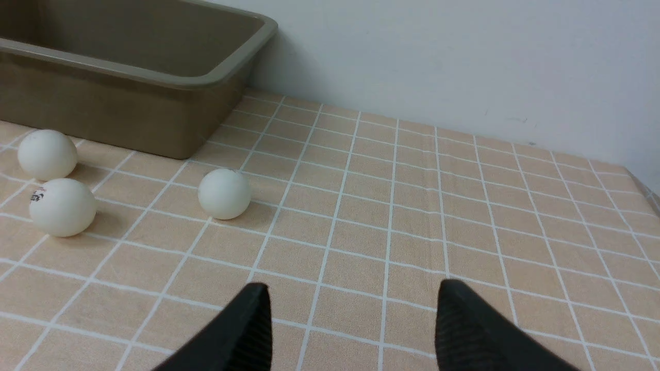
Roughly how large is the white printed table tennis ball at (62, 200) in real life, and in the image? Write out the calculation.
Real size ≈ 3.9 cm
Opposite edges: (62, 178), (62, 236)
Size in the image = 236 - 178 = 58 px
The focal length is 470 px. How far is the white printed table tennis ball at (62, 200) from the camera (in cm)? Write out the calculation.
Depth = focal length · real size / size in the image = 470 · 3.9 / 58 = 31.6 cm
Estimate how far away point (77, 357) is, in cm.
25.7
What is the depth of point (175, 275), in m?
0.316
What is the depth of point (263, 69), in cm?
57.6
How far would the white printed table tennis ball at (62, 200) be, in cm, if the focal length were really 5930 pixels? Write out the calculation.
Depth = focal length · real size / size in the image = 5930 · 3.9 / 58 = 398.7 cm
